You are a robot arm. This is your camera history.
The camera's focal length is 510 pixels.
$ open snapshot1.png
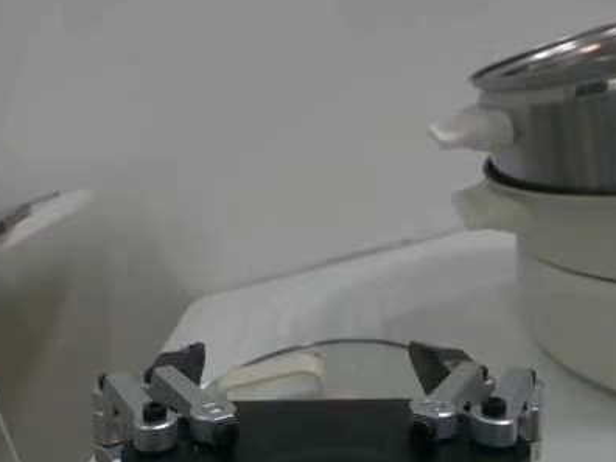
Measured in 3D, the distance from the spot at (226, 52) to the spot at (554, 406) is twenty-two inches.
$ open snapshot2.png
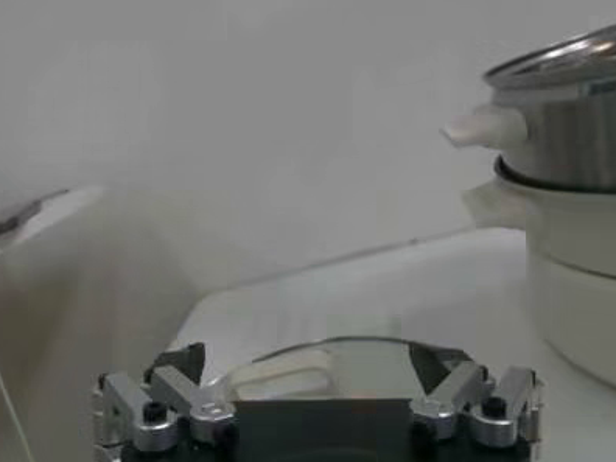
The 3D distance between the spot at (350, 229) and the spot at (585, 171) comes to eighteen inches.
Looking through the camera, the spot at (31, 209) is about nineteen inches away.
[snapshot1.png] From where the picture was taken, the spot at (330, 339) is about twenty-one inches away.
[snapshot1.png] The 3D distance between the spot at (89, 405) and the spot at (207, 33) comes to twenty-five inches.
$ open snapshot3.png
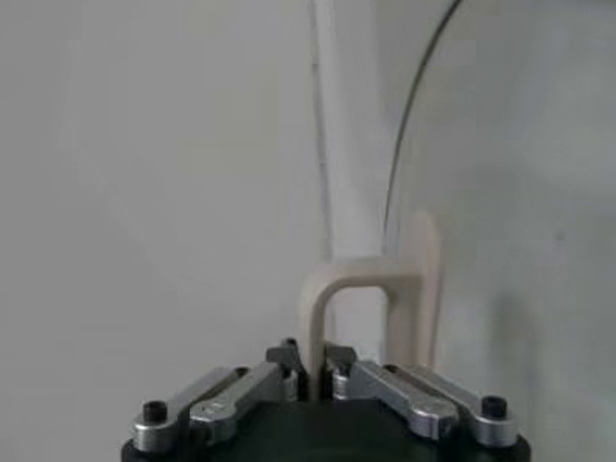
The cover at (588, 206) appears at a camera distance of six inches.
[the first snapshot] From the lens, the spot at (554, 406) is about fourteen inches away.
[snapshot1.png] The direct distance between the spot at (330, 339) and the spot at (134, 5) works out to twenty inches.
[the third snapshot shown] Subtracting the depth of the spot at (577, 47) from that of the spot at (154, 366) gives sixteen inches.
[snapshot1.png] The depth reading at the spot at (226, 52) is twenty-six inches.
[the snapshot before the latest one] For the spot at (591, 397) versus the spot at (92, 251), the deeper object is the spot at (92, 251).
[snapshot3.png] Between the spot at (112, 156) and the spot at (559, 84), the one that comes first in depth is the spot at (559, 84).
